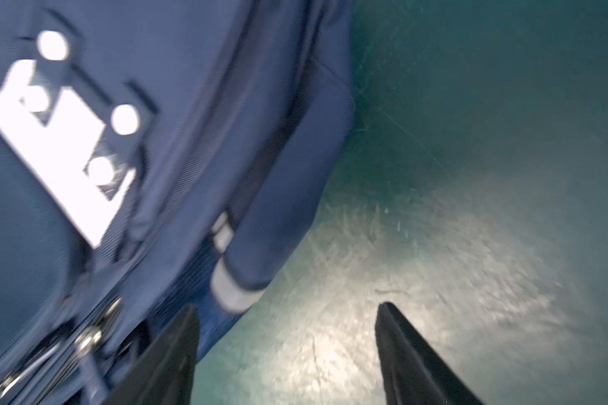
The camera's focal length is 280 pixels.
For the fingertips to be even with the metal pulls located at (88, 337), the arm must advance 3.8 centimetres.
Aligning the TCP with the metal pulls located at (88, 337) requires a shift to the left.
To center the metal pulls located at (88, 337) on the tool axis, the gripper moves 10.7 centimetres to the left and 6.0 centimetres down.
